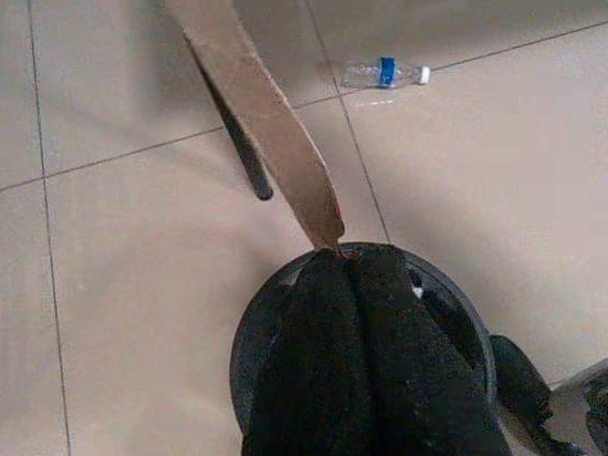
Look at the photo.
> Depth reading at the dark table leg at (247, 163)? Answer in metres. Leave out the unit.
0.637
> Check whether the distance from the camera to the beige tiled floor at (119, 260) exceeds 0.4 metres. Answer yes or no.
Yes
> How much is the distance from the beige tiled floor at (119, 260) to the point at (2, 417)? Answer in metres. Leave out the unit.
0.273
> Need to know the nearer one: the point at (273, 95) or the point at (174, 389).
point at (273, 95)
